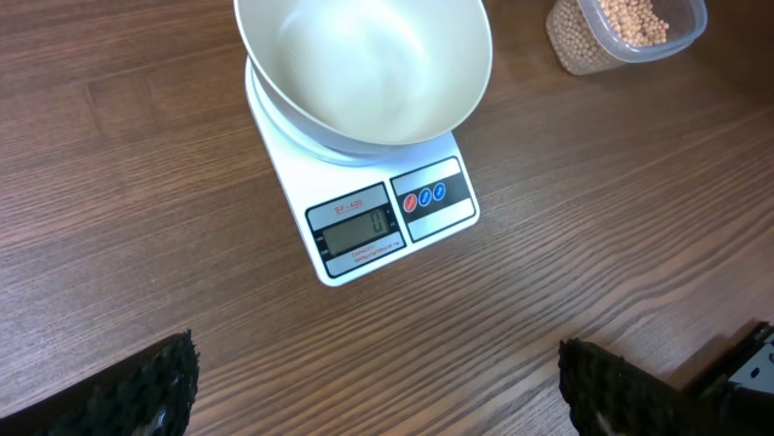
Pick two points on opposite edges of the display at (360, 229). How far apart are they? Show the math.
Physical size ≈ 4.9 cm
Edge pixels: (327, 244), (385, 219)
Size in pixels = √((385 - 327)² + (244 - 219)²) = 63 px
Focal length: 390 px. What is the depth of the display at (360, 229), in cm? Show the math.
Depth = focal length × physical size / size in pixels = 390 × 4.9 / 63 = 30.3 cm
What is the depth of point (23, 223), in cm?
24.9
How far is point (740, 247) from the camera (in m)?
0.47
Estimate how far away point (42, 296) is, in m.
0.24
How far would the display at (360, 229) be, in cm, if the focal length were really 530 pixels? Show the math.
Depth = focal length × physical size / size in pixels = 530 × 4.9 / 63 = 41.2 cm
